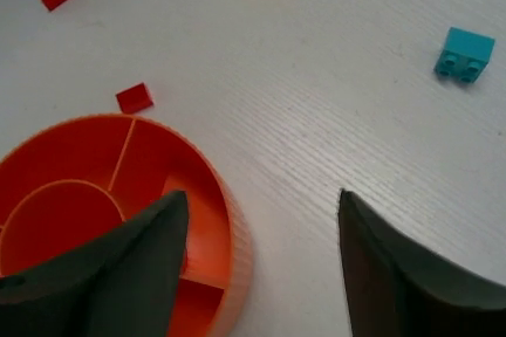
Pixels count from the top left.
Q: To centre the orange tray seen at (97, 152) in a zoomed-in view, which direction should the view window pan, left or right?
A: Left.
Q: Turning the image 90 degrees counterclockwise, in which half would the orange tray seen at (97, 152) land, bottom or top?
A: Bottom.
